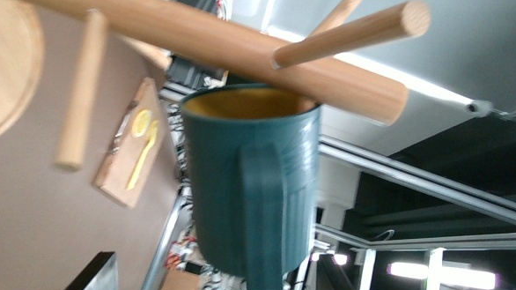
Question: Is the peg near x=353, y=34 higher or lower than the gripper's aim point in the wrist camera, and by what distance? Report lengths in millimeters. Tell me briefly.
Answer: Roughly 98mm up.

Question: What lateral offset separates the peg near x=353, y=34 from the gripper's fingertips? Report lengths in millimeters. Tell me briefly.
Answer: That's 48mm to the right.

